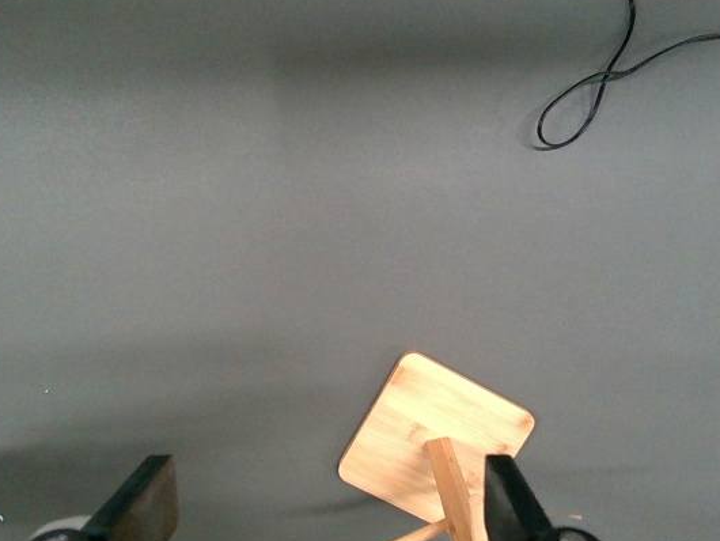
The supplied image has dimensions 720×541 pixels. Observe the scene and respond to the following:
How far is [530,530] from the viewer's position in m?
0.111

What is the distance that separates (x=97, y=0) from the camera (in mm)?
512

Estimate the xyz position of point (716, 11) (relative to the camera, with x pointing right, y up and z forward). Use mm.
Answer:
(351, 255, 527)

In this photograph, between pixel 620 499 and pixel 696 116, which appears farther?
pixel 620 499

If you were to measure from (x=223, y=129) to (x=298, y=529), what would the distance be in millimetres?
442

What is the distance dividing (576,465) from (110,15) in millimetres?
676

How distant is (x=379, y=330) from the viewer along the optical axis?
0.556 m

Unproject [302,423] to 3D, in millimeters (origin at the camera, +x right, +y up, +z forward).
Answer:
(-63, -167, 567)

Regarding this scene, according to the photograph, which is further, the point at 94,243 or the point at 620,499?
the point at 620,499

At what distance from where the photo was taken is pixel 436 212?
21.38 inches

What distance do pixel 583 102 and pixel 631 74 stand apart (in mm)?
54

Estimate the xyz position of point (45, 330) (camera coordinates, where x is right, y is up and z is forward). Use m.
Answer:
(-0.335, -0.064, 0.549)

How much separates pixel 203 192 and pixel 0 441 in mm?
357

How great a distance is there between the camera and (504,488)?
12.7 centimetres

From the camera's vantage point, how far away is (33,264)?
541 mm

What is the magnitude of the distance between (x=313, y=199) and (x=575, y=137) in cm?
27.2

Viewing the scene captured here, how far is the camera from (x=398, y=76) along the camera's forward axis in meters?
0.527

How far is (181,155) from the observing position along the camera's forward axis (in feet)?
1.743

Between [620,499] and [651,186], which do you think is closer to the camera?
[651,186]

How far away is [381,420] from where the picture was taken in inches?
21.96

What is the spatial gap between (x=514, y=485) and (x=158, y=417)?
1.698 feet
